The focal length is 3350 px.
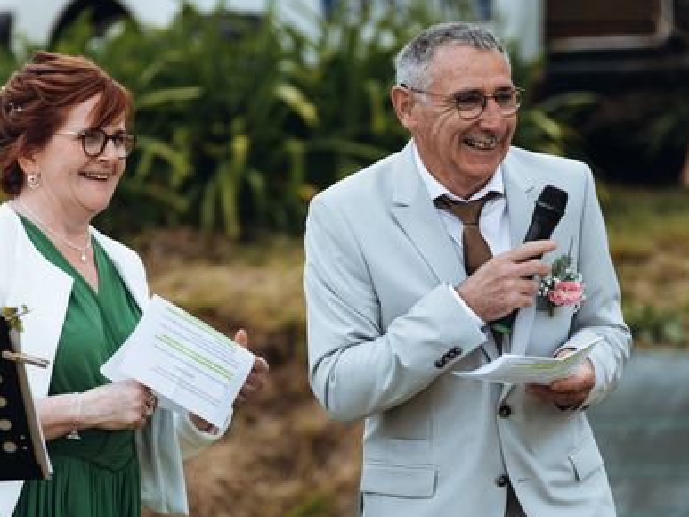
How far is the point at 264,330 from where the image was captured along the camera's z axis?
13583 millimetres

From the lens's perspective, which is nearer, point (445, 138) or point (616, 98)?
point (445, 138)

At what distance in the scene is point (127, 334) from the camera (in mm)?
7880

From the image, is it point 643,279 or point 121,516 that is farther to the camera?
point 643,279

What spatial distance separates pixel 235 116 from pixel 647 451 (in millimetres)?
3591

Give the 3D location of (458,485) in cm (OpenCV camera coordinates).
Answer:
(26, 51, 753)

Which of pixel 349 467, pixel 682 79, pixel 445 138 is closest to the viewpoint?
pixel 445 138

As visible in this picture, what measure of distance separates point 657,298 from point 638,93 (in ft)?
9.11

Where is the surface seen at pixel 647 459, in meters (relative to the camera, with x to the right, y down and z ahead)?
(1.09, 0.72, 12.01)

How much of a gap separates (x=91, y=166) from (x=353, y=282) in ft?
2.16

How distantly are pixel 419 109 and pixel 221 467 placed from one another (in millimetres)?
5742

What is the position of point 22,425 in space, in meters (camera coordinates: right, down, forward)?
(-0.65, 0.34, 6.79)

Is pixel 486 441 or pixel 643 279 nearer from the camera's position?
pixel 486 441

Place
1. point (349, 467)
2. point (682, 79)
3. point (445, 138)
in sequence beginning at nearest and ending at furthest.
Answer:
point (445, 138) → point (349, 467) → point (682, 79)

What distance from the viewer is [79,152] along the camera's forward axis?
7.62 m

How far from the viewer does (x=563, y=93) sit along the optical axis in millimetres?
16771

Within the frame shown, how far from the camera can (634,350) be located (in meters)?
13.2

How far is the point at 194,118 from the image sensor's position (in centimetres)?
1498

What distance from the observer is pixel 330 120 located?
15.2m

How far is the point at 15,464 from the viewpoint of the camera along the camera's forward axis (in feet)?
22.5

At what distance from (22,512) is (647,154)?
10.7 metres

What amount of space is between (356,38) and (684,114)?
1594mm

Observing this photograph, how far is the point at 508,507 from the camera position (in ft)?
25.1
